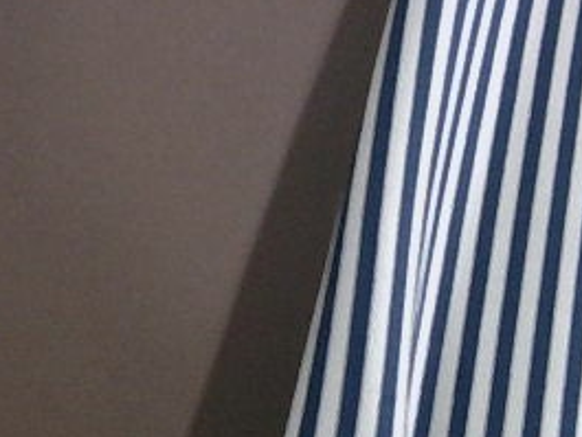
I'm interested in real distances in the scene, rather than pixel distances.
The estimated distance from the point at 504,187 to the point at 543,389 is 4.3 cm.
Measured point to point, the point at 510,435 and the point at 484,308 are 2.7 cm apart.
The estimated distance from the point at 444,402 to the point at 40,29 is 11.2 cm.
Seen from the camera, the point at 543,389 lies at a depth of 20.8 cm.
In this image, the depth of the point at 40,29 is roughly 21.0 cm.
The range from the camera to the point at 510,435 is 20.6 cm.
The image puts the point at 444,402 at a depth of 20.7 cm.
The depth of the point at 484,308 is 21.0 cm.
